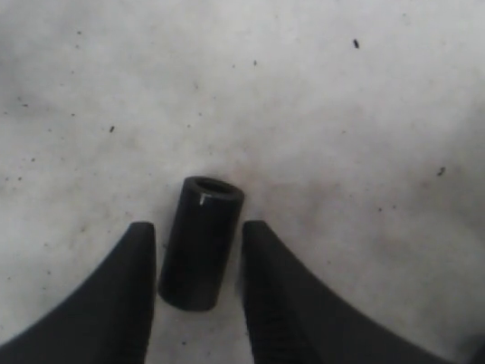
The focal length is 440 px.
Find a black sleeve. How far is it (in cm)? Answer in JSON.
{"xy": [201, 245], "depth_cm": 12.0}
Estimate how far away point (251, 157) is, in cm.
13.1
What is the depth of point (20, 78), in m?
0.133
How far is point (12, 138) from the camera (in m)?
0.135
